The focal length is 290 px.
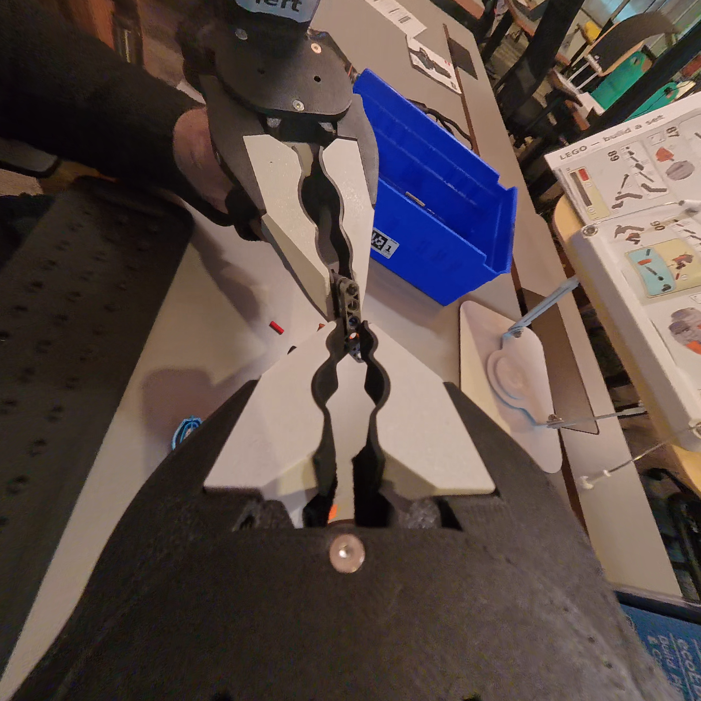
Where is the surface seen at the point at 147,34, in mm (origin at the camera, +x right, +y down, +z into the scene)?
(-771, -1201, 1117)

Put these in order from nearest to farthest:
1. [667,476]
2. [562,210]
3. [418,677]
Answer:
[418,677] → [562,210] → [667,476]

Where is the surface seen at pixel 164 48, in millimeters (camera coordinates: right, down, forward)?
(-720, -1168, 1136)

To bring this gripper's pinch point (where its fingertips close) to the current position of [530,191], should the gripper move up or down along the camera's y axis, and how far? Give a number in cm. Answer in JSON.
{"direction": "up", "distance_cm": 49.7}

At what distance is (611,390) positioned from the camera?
1742 millimetres

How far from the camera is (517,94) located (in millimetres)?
2042

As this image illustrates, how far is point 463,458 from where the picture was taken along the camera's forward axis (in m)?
0.070

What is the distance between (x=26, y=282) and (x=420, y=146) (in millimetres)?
493

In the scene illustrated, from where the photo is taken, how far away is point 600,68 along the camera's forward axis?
2.099m

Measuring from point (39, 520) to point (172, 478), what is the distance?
193mm

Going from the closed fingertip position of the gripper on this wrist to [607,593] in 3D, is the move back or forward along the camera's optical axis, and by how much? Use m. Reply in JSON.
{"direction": "back", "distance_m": 0.104}

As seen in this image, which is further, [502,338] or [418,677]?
[502,338]

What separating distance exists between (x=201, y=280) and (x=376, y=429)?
281mm

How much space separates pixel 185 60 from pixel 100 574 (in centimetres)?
24.5

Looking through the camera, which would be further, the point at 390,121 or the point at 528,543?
the point at 390,121

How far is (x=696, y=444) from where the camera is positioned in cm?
22.1

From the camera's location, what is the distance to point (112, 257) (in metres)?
0.249

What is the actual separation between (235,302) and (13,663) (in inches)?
10.51

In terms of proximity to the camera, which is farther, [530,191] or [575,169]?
[530,191]

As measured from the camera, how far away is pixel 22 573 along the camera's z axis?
0.536 ft

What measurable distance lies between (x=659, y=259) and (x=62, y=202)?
524mm

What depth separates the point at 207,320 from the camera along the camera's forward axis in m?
0.280

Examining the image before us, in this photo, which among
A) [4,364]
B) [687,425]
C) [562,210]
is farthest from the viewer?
[562,210]

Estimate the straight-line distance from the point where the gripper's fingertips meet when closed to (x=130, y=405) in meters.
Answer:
0.196

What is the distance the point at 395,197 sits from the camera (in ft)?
1.043

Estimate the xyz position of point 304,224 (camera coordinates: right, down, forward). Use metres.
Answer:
(-0.024, -0.065, 0.151)

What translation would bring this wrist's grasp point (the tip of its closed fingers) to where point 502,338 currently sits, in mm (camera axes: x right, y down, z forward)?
(231, -3, 294)
